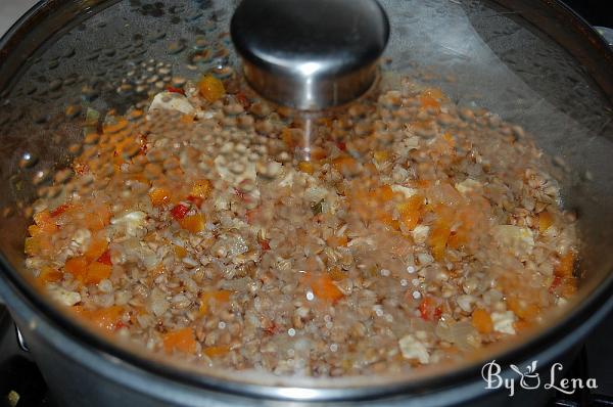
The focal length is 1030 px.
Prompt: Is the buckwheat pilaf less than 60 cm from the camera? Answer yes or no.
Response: yes

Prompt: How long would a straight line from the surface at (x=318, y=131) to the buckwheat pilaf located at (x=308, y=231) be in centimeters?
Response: about 4.3 cm

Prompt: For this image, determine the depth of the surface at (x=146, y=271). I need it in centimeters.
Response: about 41.2 cm

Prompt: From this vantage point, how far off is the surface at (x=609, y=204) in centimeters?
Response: about 40.0 cm

